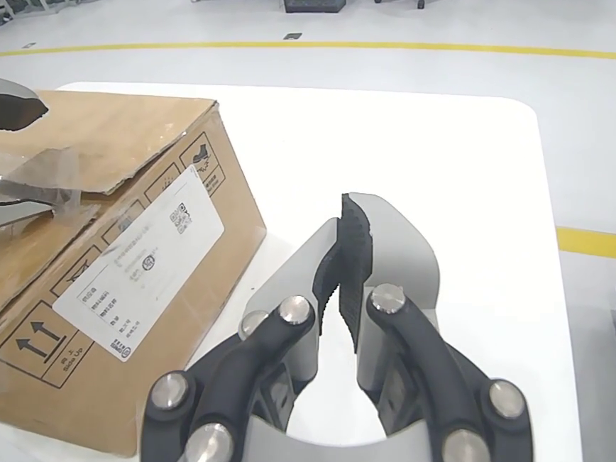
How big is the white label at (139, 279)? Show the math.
True size: about 12.1 cm
Edge pixels: (86, 334), (213, 205)
Size in the image = sqrt((213 - 86)^2 + (334 - 205)^2) = 181 px
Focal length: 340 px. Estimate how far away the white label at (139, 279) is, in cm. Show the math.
Depth = focal length * true size / size in the image = 340 * 12.1 / 181 = 22.7 cm
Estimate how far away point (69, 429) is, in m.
0.194
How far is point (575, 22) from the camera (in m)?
2.102
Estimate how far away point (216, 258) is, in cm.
29.7
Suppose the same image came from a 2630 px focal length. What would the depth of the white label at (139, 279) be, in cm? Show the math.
Depth = focal length * true size / size in the image = 2630 * 12.1 / 181 = 175.8 cm
